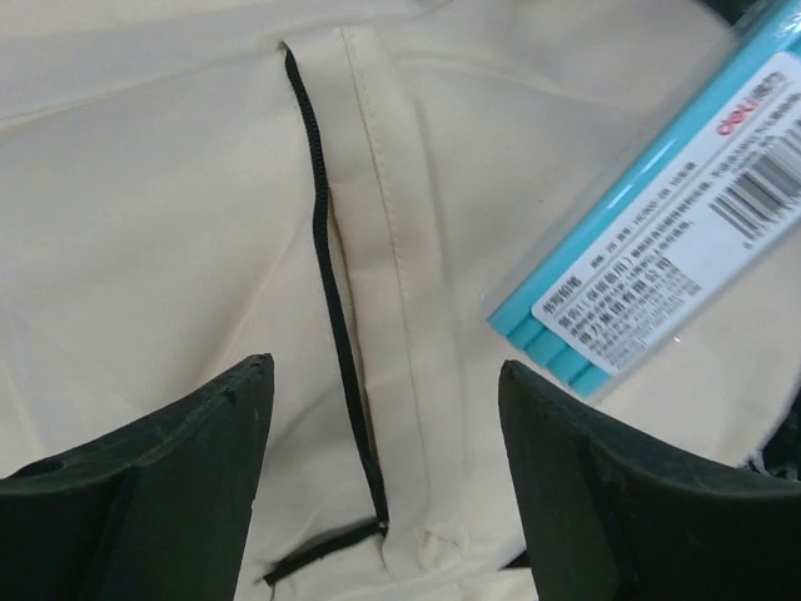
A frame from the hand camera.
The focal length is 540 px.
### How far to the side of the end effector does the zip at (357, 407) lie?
0.3 inches to the left

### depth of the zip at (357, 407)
Approx. 6.6 inches

